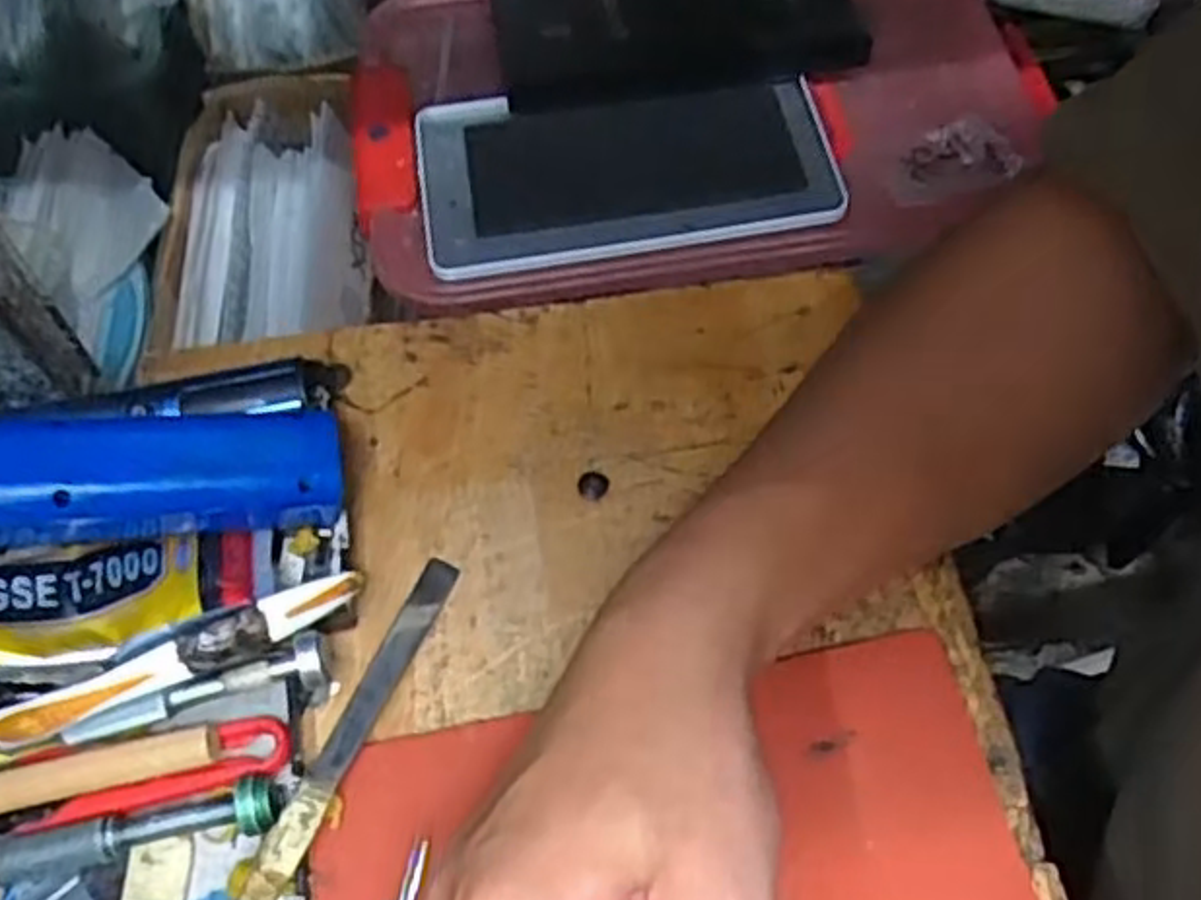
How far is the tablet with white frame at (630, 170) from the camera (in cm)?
52.5
